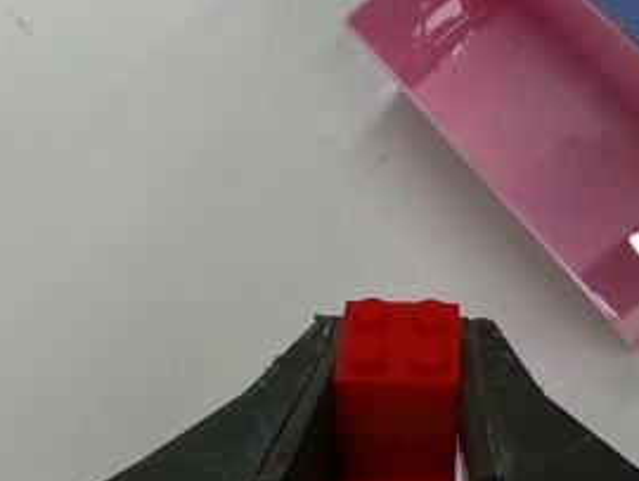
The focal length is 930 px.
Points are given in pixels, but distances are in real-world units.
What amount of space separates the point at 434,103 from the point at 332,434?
1.054ft

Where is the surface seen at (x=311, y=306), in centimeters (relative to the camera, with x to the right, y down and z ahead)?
(-0.3, 3.0, 42.4)

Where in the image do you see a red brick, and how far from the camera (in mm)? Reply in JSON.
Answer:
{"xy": [396, 451], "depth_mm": 123}

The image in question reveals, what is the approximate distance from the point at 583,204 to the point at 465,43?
0.095 meters

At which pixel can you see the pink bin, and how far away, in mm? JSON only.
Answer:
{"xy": [491, 119], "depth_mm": 408}

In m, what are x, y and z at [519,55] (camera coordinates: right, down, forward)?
(0.090, -0.083, 0.409)

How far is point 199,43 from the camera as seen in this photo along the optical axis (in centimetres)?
48.2

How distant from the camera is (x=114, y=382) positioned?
0.455m

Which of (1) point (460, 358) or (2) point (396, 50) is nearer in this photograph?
(1) point (460, 358)

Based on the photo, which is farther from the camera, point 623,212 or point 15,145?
point 15,145

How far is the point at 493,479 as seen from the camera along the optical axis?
82 millimetres

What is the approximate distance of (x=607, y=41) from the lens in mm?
343

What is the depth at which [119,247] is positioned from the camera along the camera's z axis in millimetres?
472

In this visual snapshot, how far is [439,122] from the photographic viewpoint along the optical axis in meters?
0.413

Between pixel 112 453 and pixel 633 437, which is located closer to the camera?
pixel 633 437

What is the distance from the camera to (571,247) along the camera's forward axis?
38.0cm

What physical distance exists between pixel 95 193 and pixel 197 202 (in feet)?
0.195

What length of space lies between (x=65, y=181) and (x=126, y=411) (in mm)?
126

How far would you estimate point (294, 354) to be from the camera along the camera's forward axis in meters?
0.126
